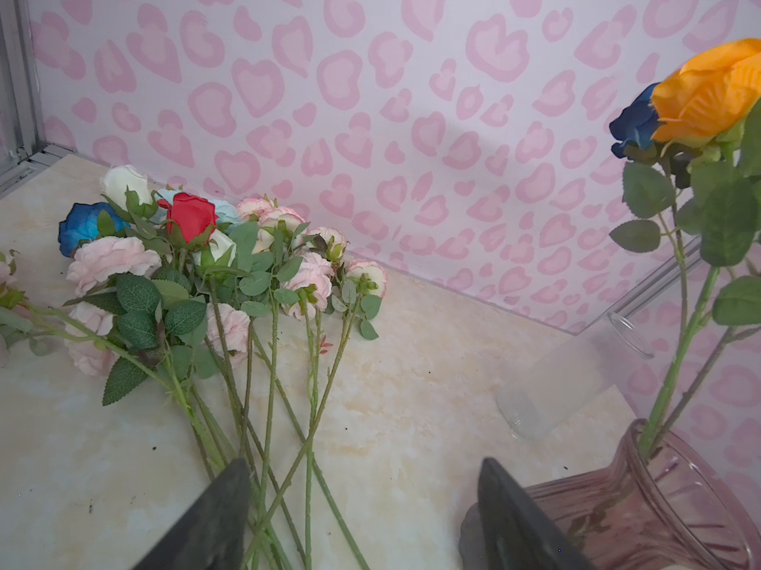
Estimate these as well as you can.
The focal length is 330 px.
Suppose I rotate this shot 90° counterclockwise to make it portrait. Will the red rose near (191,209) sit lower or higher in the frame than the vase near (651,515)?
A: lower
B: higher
A
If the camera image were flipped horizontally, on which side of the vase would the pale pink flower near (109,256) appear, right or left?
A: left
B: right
B
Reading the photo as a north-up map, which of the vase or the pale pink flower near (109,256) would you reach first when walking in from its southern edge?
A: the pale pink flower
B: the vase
B
